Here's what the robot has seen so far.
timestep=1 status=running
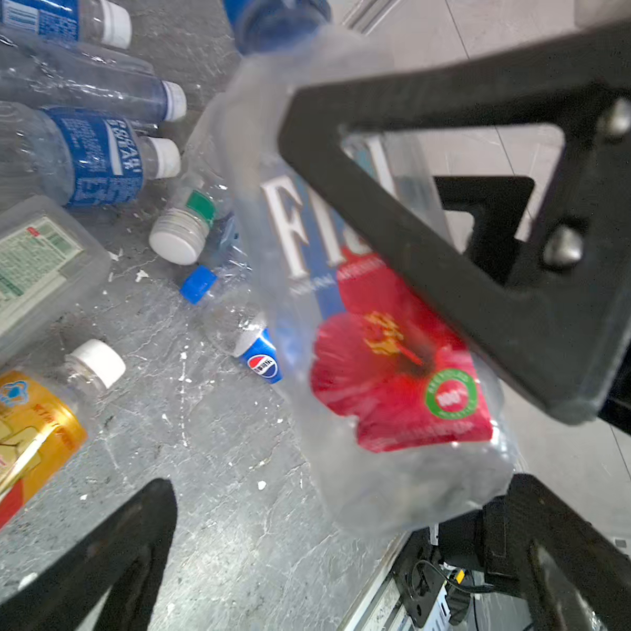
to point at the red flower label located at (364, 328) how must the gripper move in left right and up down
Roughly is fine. Jog 1cm to the right and 4cm up.
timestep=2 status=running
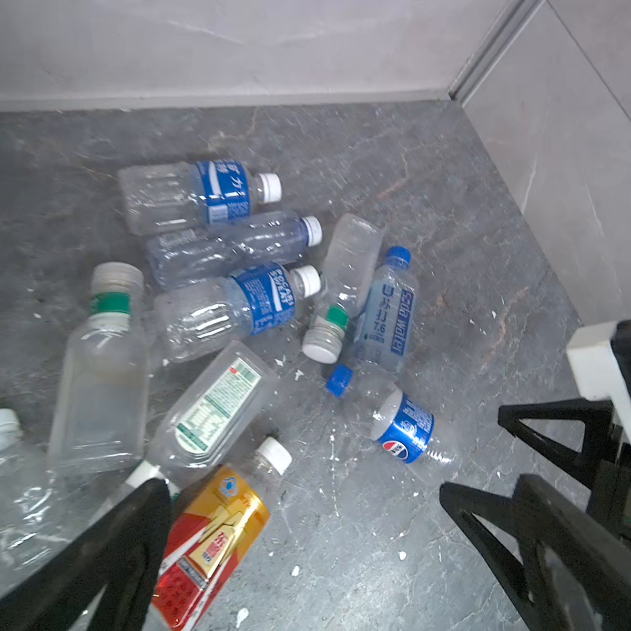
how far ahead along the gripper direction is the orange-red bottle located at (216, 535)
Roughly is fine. Approx. 10cm.
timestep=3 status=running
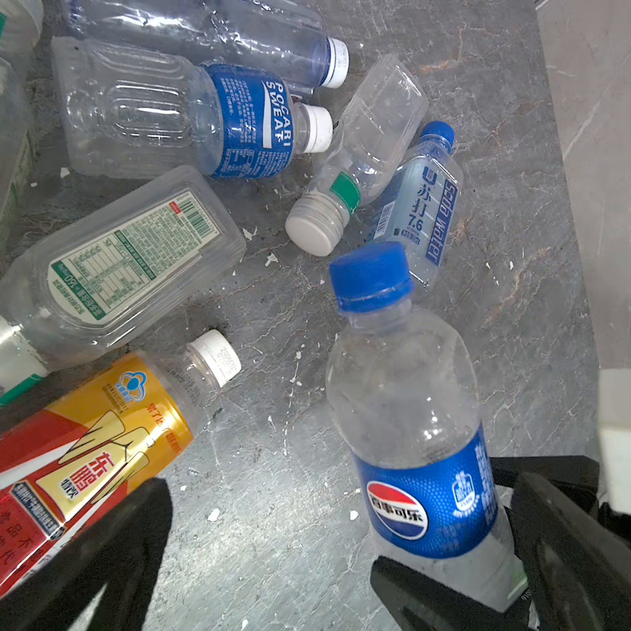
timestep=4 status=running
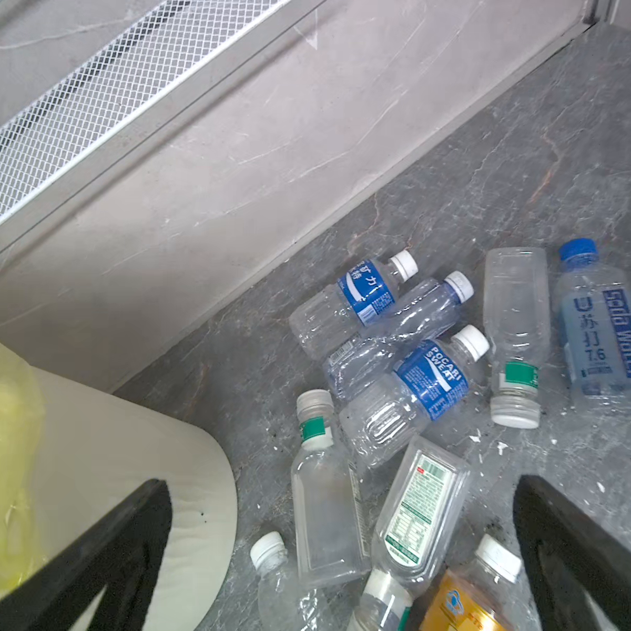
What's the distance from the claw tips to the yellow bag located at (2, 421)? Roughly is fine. Something like 20cm.
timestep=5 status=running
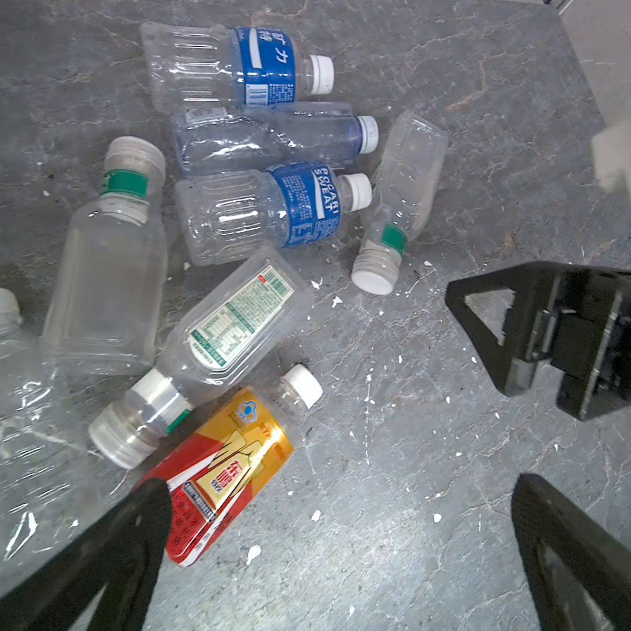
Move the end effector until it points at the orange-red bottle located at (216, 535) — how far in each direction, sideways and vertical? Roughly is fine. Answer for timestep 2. 9cm to the left and 18cm down, roughly.
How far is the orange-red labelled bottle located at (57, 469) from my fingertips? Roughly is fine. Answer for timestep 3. About 13cm from the orange-red labelled bottle located at (57, 469).
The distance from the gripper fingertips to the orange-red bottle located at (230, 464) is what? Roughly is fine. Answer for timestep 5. Around 15cm to the orange-red bottle located at (230, 464).
